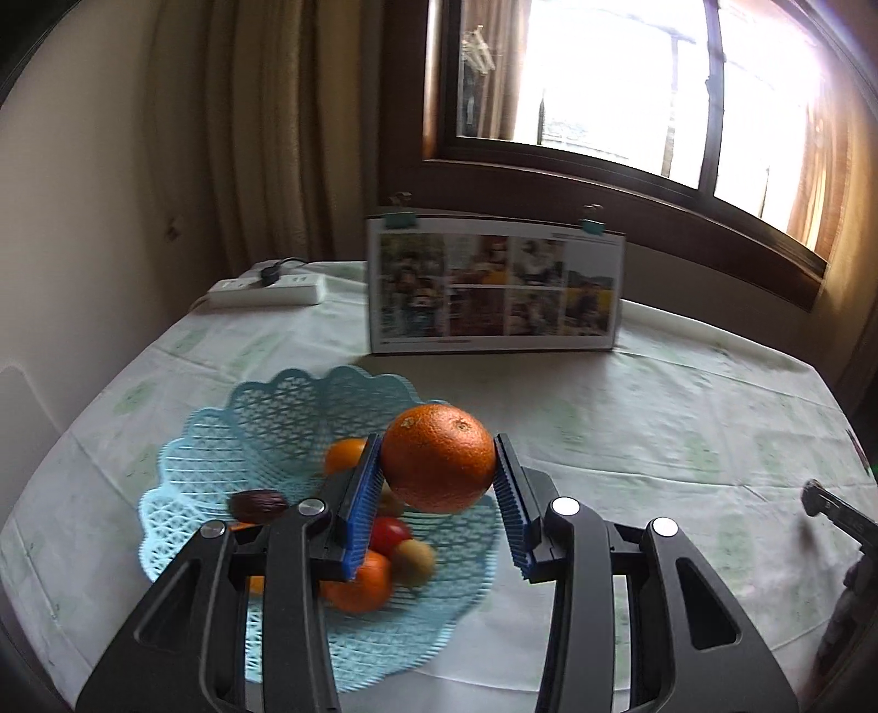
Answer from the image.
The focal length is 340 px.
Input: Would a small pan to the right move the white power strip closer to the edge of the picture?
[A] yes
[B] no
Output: A
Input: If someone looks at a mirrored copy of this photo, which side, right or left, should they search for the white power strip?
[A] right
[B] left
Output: A
